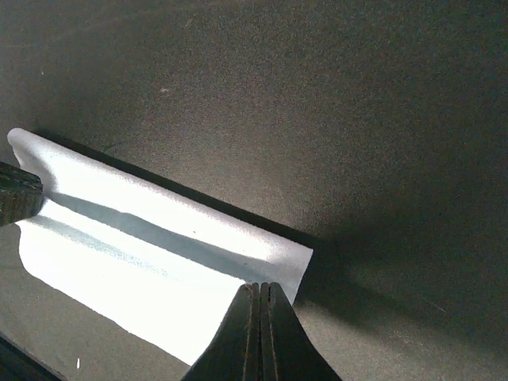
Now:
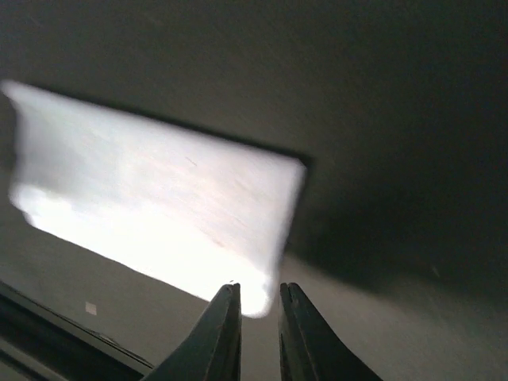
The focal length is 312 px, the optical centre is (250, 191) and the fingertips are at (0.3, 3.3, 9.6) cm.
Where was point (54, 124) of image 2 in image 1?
[50, 172]
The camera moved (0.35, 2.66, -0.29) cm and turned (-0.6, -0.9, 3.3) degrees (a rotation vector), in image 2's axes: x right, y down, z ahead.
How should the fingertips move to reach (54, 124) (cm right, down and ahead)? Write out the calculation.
Same point in image 1: (50, 172)
Lens distortion: small
Without the rotation = (50, 172) rotated by (0.6, 0.9, -3.3) degrees = (56, 180)
Shift in y = 180 − 124 = 56 px
Pixels from centre = 180 − 191 = -11 px
Depth = (focal length × move down − pixels from centre × move ahead) ÷ shift = (312 × 2.66 − (-11) × (-0.29)) ÷ 56 = (829.92 − 3.19) ÷ 56 = 826.73 ÷ 56 = 14.8 cm
Right of the camera ≈ -9.5 cm
Down from the camera ≈ -3.2 cm
Offset = (right, down, depth) − fingertips = (-9.5, -3.2, 14.8) − (0.3, 3.3, 9.6) = (-9.8, -6.5, 5.2) cm
Between the fingers? no
